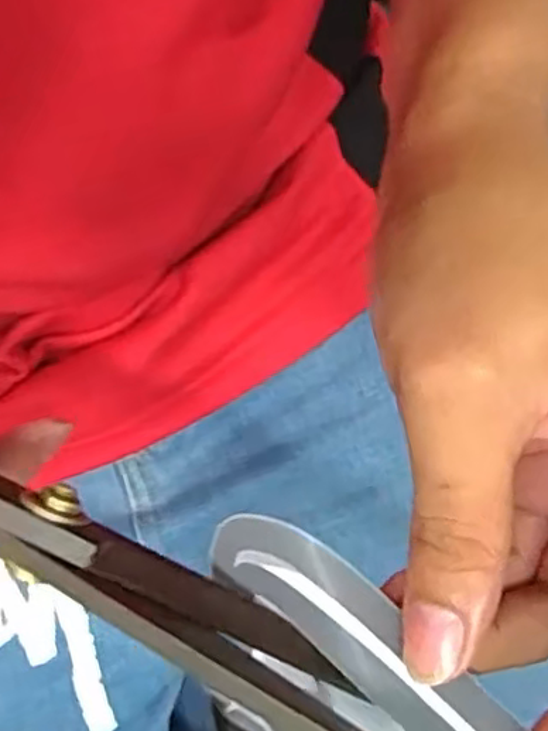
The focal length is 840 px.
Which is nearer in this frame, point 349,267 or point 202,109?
point 202,109

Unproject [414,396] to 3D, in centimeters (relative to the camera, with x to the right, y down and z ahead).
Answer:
(2.7, 0.6, 15.7)

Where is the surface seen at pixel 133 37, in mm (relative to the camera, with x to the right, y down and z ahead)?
(-44, -102, 279)

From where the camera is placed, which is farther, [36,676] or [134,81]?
[36,676]

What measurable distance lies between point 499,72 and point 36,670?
334mm

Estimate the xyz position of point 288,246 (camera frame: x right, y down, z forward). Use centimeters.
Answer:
(0.7, -5.3, 38.8)

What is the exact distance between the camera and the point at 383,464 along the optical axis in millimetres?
405

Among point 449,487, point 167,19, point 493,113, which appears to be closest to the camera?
point 449,487

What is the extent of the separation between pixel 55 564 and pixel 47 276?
17.4cm

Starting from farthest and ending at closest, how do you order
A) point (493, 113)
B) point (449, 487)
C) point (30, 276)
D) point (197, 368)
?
point (197, 368)
point (30, 276)
point (493, 113)
point (449, 487)

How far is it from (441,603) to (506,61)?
122 millimetres

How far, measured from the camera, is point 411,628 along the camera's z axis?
167 millimetres

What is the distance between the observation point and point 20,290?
0.321m

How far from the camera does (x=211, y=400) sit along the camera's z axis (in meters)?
0.399

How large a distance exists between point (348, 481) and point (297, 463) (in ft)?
0.088

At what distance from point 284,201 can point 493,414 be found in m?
0.252

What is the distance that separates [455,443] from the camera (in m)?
0.154

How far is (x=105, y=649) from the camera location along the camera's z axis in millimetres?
396

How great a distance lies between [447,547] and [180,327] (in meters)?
0.233

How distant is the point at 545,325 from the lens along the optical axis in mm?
151

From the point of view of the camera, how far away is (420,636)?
0.541 feet

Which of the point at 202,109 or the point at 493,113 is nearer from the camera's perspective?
the point at 493,113

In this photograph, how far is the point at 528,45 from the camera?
0.202m
